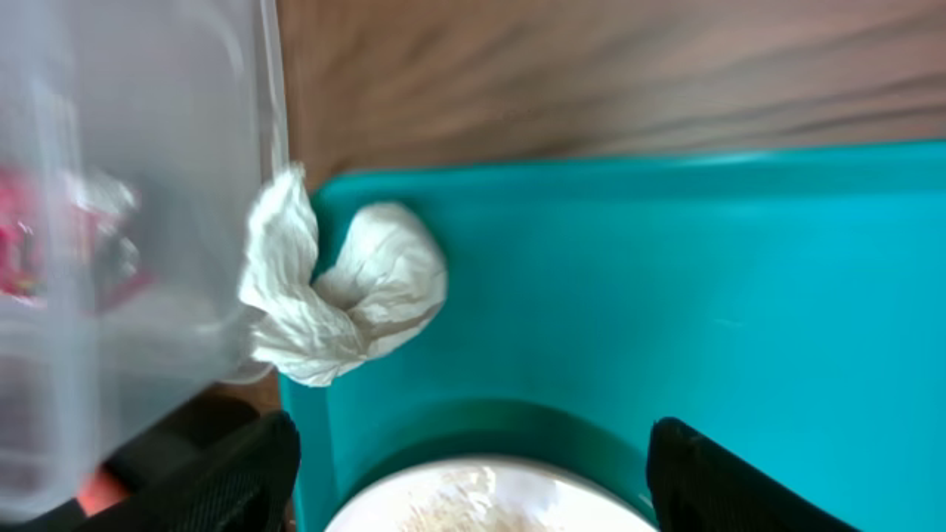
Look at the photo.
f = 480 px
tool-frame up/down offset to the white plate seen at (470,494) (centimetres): down by 10.6
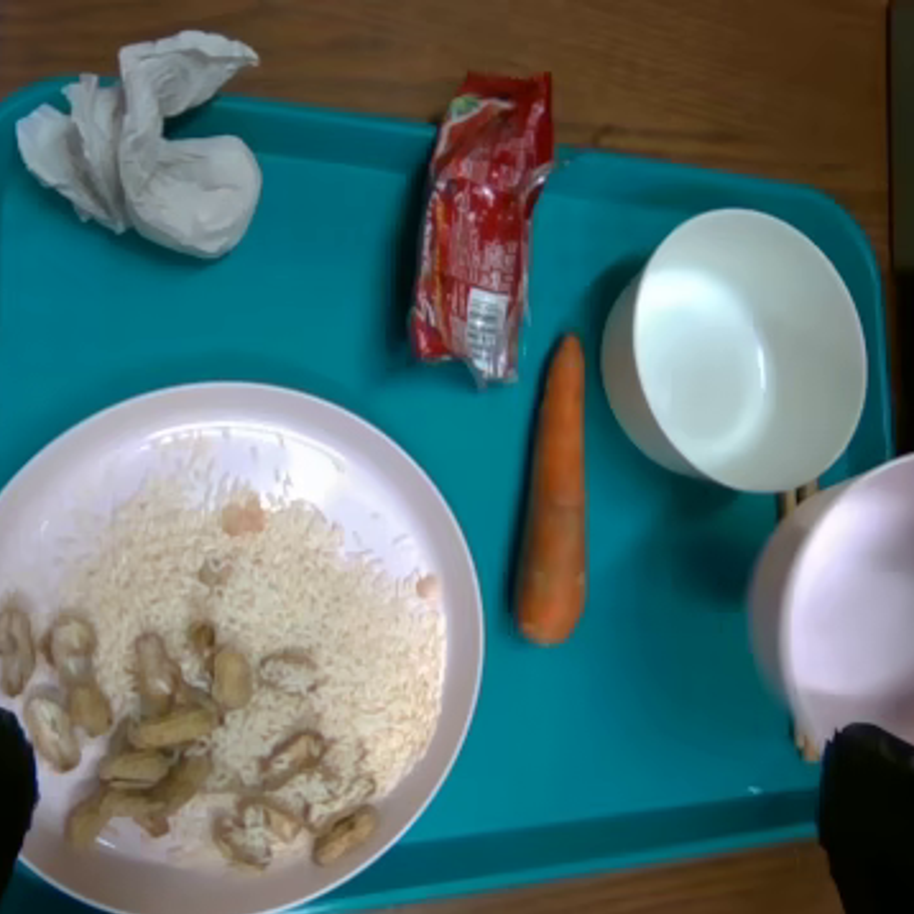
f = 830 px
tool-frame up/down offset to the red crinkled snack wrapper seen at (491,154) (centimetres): up by 3.6
